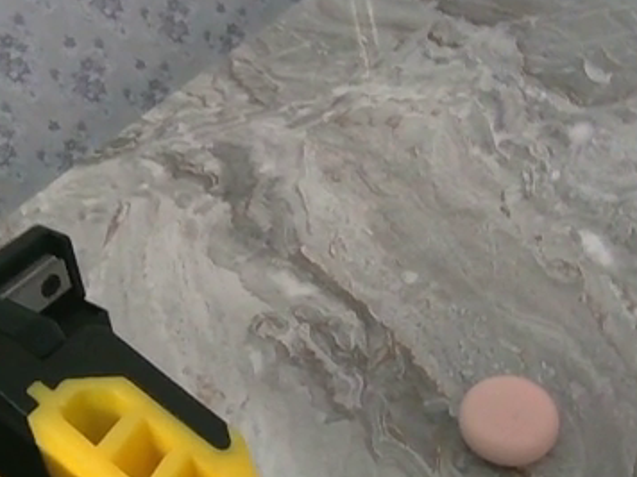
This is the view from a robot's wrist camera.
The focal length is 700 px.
Estimate depth: the point at [287, 399]. Use cm.
43.0 cm.
How far off is the point at [627, 72] from whoever took this picture in cm?
56.3 cm.
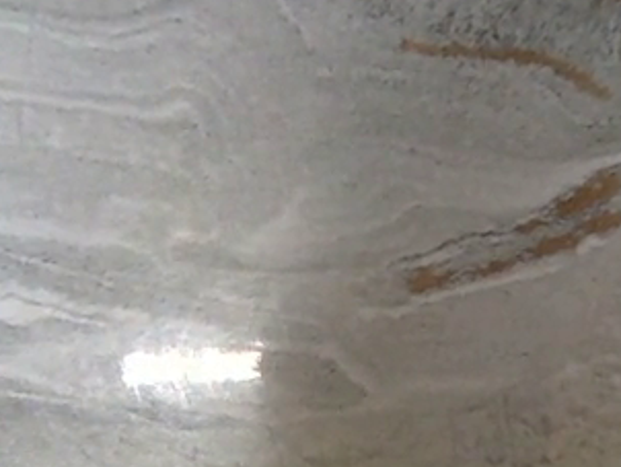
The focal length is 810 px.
Estimate depth: the point at [247, 313]. Use cm.
8.4 cm.
How far off is the point at [60, 169] from whoever took this picture in cm?
8.3 cm.
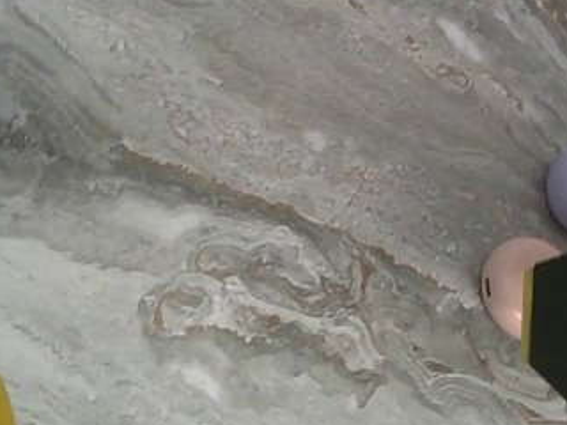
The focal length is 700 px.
Estimate depth: the point at [273, 213]. Use cm.
30.2 cm.
How far off is the point at [229, 137] from whoever took this picture in cm?
30.3 cm.
